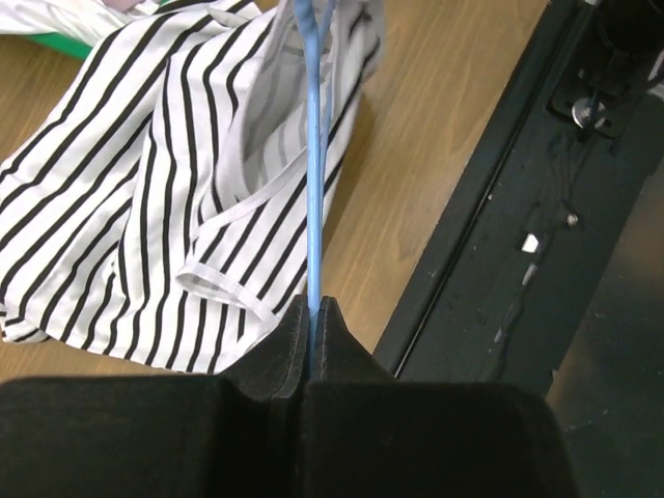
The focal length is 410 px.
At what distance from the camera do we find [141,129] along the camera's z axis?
334 mm

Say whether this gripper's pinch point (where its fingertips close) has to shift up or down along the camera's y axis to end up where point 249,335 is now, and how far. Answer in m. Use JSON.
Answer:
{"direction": "down", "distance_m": 0.053}

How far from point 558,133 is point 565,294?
14.8 cm

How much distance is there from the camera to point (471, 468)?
1.15 inches

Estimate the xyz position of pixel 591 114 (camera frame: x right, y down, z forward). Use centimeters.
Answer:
(23.4, -12.7, 36.6)

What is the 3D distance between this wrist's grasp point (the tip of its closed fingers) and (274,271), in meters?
0.19

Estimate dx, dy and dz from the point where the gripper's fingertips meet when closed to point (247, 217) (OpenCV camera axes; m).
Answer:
(-0.066, -0.049, 0.189)

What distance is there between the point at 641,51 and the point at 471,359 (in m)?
0.31

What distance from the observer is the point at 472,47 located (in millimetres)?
376

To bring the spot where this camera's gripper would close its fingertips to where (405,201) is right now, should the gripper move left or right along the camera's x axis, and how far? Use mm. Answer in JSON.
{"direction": "right", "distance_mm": 70}

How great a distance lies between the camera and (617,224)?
0.37m

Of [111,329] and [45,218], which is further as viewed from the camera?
[111,329]

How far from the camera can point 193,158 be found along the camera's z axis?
1.028 feet

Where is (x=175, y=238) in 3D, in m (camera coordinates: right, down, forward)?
(-0.137, -0.014, 0.349)

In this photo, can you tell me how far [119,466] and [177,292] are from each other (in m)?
0.35

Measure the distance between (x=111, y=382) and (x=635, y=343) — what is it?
443 mm

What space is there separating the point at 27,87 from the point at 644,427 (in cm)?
64.2

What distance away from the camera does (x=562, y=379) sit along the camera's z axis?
0.36 meters

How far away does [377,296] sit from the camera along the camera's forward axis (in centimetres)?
36.6

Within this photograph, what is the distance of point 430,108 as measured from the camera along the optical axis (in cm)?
37.4

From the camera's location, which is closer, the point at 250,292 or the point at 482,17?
the point at 250,292

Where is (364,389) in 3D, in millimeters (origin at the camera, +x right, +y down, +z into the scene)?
(2, 11, 33)

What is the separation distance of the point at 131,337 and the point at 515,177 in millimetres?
374

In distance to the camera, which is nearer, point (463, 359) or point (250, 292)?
point (250, 292)

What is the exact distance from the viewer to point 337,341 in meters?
0.10
